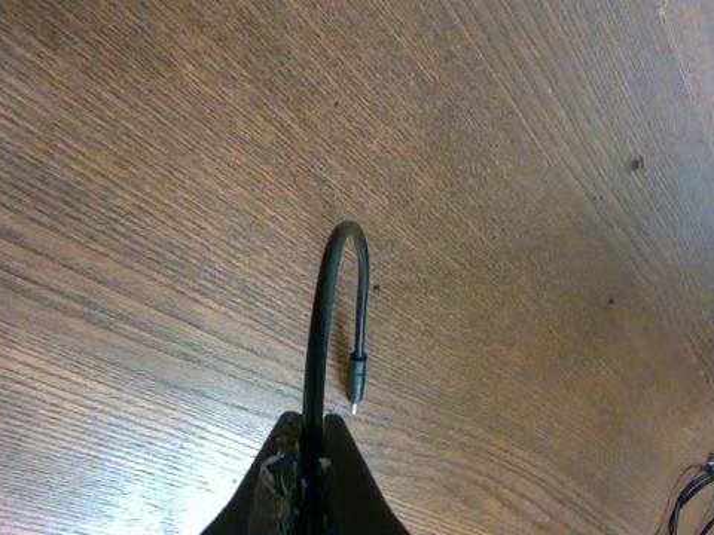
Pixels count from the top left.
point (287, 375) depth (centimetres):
18.2
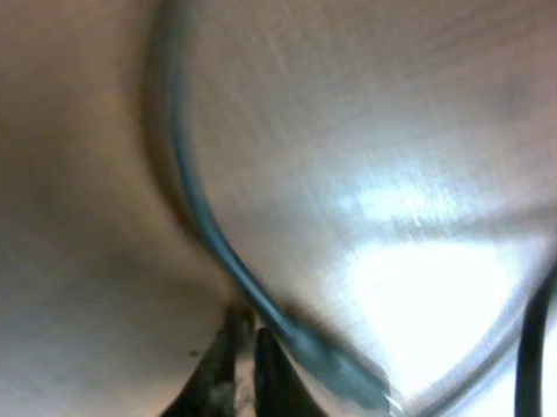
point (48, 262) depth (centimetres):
7.9
